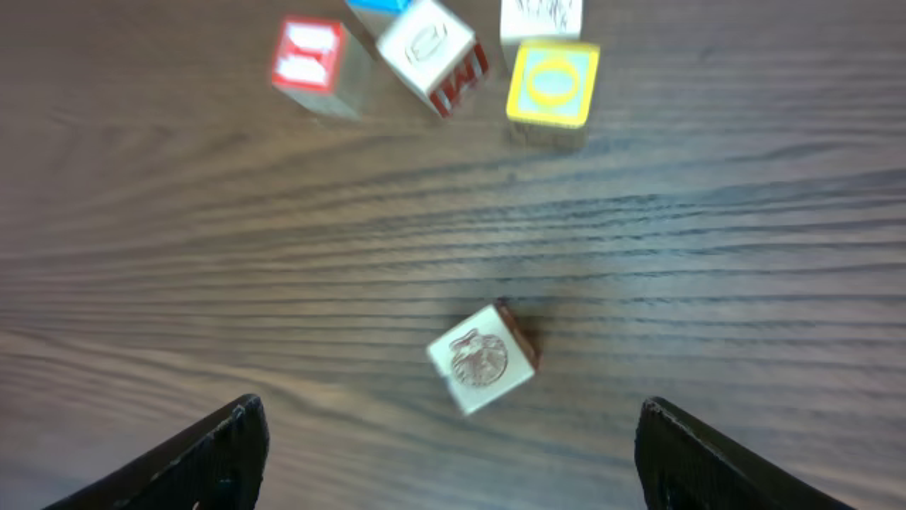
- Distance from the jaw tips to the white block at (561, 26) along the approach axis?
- 11.7 centimeters
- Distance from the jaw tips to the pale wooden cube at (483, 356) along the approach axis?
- 6.4 centimeters
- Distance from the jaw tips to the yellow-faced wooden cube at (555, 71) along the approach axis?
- 10.9 centimeters
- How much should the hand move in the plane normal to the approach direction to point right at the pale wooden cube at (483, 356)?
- Right by 1.2 centimeters and down by 3.2 centimeters
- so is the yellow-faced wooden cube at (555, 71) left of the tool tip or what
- No
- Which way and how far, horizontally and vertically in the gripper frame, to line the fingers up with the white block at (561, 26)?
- Right by 4.1 centimeters and up by 7.7 centimeters
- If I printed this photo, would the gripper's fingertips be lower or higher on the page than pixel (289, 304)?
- Lower
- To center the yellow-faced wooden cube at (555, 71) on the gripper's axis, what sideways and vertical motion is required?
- Right by 3.9 centimeters and up by 6.2 centimeters
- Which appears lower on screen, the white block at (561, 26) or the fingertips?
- The fingertips
